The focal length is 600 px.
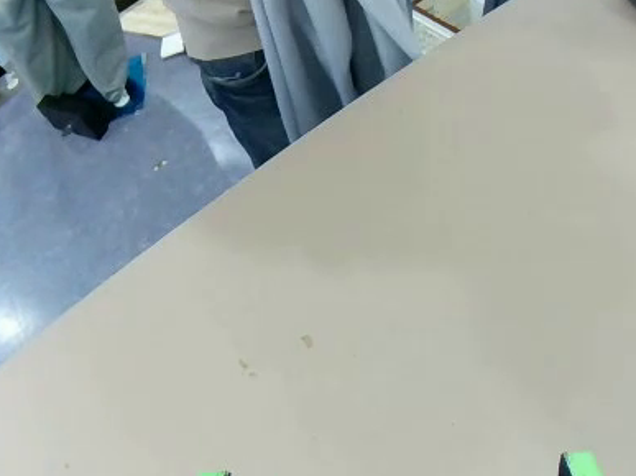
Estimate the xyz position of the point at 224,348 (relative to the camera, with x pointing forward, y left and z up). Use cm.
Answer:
(50.5, 8.2, -9.5)

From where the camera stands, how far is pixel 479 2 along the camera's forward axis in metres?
1.755

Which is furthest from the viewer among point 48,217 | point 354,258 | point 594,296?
point 48,217

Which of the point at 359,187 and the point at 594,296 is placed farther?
the point at 359,187

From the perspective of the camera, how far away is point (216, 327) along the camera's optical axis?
51.7 cm

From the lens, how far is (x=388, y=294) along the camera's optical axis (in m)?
0.498

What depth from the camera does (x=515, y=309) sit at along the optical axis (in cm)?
46.7

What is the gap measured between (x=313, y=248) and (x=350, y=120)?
15.2 centimetres

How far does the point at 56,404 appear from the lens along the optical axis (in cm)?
51.1

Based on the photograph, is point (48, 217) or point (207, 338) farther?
point (48, 217)

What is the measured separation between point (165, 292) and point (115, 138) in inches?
61.13

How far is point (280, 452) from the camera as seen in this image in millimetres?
448

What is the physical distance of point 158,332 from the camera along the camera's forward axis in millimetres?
527

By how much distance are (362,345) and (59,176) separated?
1735 mm

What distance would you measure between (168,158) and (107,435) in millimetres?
1453

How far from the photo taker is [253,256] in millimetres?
546

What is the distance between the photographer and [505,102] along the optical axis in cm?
57.7

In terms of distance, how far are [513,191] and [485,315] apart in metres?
0.127

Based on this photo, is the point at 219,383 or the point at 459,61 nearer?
the point at 219,383

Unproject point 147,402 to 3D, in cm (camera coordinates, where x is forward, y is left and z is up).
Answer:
(49.4, 15.1, -14.3)

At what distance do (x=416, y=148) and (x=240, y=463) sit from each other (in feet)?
1.095

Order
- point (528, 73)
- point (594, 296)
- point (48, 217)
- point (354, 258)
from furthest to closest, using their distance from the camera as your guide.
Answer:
point (48, 217)
point (528, 73)
point (354, 258)
point (594, 296)

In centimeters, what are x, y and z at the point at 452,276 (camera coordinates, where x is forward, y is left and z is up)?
(49.4, -11.4, -3.2)
